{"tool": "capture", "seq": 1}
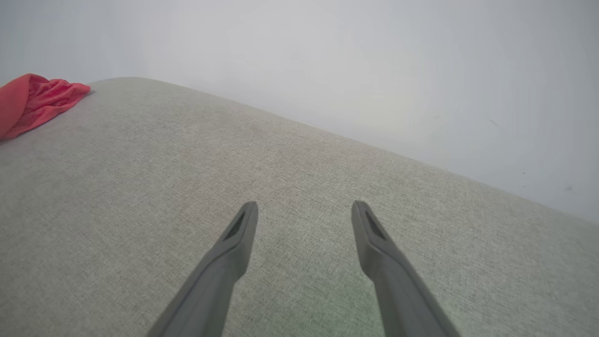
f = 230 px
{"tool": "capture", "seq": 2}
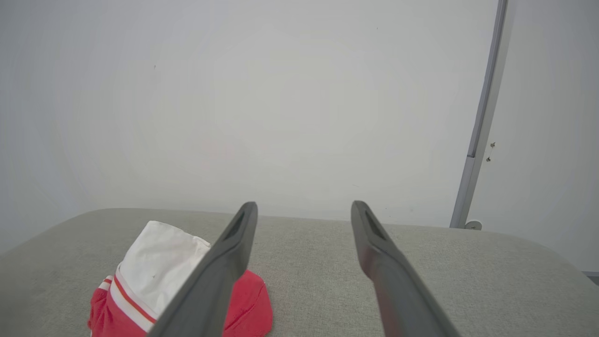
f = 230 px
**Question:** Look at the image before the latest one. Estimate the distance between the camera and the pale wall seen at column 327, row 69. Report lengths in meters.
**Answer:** 0.409 metres

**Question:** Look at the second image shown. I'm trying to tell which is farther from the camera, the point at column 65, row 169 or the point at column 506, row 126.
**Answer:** the point at column 65, row 169

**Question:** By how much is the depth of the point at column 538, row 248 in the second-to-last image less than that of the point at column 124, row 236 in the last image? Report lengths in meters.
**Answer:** 0.267 metres

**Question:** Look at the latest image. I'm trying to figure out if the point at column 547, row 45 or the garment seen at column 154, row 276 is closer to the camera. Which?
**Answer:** the garment seen at column 154, row 276

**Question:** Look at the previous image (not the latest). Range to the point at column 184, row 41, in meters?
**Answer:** 0.519 metres

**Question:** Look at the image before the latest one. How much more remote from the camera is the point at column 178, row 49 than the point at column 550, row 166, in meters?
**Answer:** 0.207 metres

